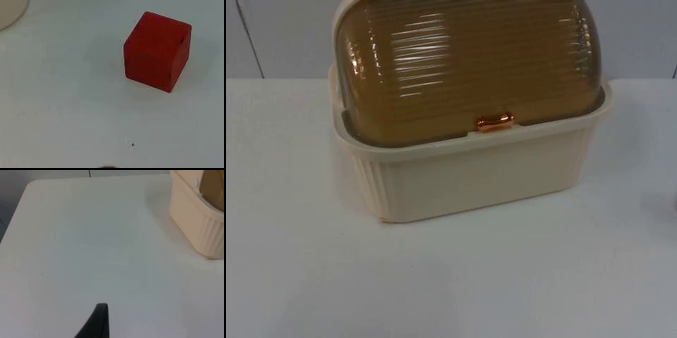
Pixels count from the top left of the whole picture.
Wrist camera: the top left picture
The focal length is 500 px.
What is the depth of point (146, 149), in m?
0.435
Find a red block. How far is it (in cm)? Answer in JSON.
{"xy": [156, 52], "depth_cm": 44.0}
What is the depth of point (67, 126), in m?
0.452
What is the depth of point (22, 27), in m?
0.537
